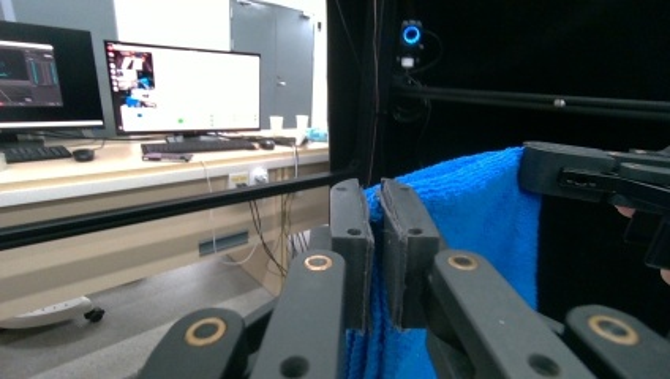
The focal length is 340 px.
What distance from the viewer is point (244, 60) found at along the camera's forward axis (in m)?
1.583

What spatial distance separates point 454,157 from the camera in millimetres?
1260

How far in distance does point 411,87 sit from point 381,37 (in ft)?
0.676

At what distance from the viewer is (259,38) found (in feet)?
13.256

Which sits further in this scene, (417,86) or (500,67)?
(417,86)

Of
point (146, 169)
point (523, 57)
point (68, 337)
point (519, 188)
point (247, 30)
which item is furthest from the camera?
point (247, 30)

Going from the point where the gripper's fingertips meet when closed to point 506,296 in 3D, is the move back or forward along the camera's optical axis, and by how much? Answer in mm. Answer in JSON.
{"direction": "back", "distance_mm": 54}

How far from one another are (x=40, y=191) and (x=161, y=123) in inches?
23.15

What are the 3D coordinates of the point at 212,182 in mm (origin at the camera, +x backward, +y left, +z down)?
(-1272, 451, -24)

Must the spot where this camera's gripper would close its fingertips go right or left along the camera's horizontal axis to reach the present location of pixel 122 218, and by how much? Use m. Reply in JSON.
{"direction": "left", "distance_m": 0.520}

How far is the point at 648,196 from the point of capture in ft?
0.524

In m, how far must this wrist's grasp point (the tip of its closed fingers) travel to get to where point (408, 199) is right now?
0.020

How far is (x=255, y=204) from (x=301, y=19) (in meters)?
3.638

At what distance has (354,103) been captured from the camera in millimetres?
1289

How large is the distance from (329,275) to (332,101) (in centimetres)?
121.8

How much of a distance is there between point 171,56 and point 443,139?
44.96 inches

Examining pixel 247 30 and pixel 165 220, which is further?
pixel 247 30

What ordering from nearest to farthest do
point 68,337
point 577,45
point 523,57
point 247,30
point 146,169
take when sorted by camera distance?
point 577,45, point 523,57, point 146,169, point 68,337, point 247,30

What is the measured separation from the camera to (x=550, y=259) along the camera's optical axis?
1.072 m

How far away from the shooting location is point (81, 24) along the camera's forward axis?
1.401 metres

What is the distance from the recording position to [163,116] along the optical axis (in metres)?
1.442

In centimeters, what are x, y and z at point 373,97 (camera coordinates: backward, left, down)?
(-124.5, -14.5, -33.4)

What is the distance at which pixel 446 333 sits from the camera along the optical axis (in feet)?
0.219

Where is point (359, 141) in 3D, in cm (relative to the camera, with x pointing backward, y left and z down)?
(-133.2, -10.0, -18.5)

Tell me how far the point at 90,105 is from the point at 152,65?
27.7 centimetres

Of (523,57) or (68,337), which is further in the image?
(68,337)

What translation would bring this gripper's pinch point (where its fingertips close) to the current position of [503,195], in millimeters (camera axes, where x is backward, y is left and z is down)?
(-66, -78, -3)
